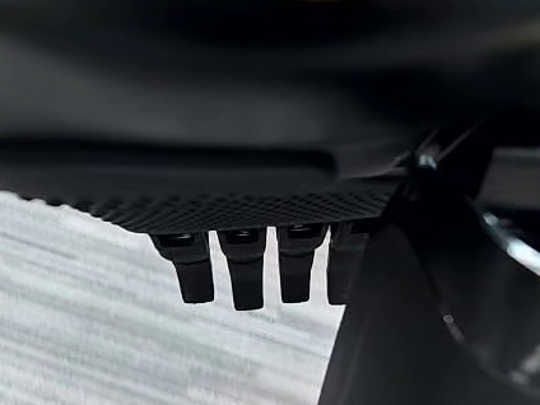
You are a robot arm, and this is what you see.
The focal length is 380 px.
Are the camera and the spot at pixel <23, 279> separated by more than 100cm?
No.
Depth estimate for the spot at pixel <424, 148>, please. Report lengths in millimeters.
64
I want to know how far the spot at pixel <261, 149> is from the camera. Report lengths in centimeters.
6
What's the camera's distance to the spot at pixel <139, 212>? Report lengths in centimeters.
8
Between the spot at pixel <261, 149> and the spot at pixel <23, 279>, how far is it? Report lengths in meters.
0.78
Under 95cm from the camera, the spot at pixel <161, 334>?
Yes.
